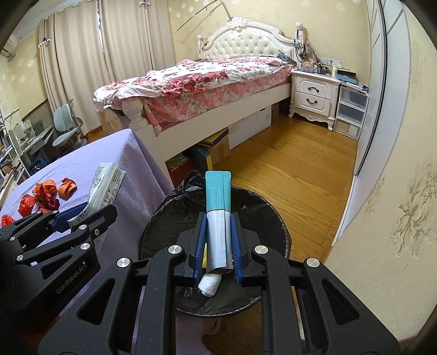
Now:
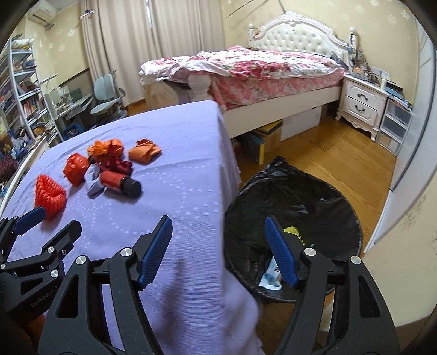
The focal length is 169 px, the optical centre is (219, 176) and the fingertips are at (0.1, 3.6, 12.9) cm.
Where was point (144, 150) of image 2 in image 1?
[64, 188]
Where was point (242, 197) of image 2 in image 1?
[158, 216]
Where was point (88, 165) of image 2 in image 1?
[33, 203]
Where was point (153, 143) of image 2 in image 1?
[71, 181]
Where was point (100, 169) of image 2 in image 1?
[39, 207]
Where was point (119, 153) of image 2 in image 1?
[52, 191]
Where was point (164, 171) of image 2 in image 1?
[74, 204]
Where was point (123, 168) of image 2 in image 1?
[51, 205]
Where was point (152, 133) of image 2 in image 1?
[77, 170]
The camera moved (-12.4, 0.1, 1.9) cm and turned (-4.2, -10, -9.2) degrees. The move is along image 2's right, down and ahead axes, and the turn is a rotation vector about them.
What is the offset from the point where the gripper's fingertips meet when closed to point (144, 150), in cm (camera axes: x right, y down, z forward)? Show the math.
Match in image 1: (64, 188)
Lens distortion: too large to triangulate
Depth by eye ≈ 22.5 cm
Right of the camera ≈ -10.9 cm
Down from the camera ≈ -3.8 cm
Offset = (right, down, depth) − fingertips = (-10.9, -3.8, 22.5) − (0.1, 3.6, 12.9) = (-11.0, -7.4, 9.6) cm
Between the fingers? no
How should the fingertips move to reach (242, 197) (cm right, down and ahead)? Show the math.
Match in image 1: (158, 216)
Lens distortion: too large to triangulate
Depth by eye ≈ 33.6 cm
Right of the camera = (x − centre x) × depth / focal length = (242 − 219) × 33.6 / 169 = 4.6 cm
Down from the camera = (y − centre y) × depth / focal length = (197 − 176) × 33.6 / 169 = 4.2 cm
Offset = (right, down, depth) − fingertips = (4.6, 4.2, 33.6) − (0.1, 3.6, 12.9) = (4.5, 0.6, 20.7) cm
Between the fingers? no
